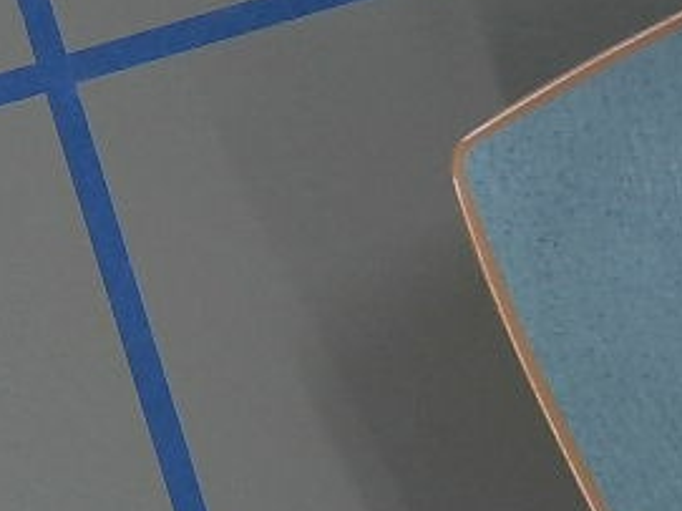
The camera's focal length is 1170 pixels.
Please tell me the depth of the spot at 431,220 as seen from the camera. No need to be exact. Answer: 39cm
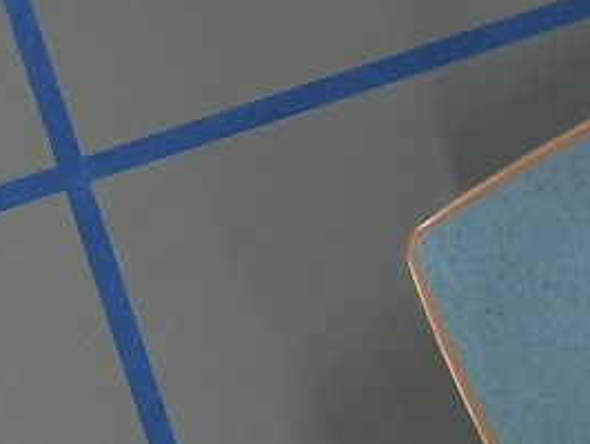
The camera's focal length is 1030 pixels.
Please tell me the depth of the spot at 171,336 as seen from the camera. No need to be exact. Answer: 39cm
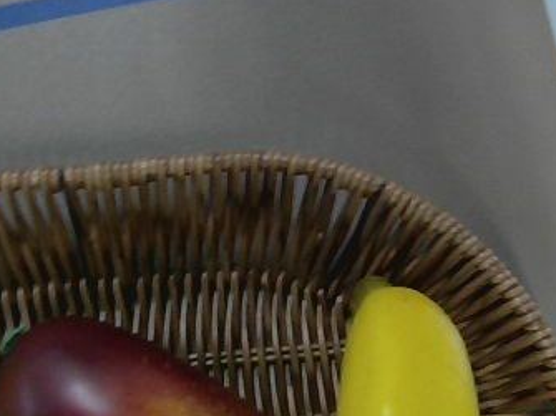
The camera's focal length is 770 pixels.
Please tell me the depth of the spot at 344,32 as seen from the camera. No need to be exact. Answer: 31cm
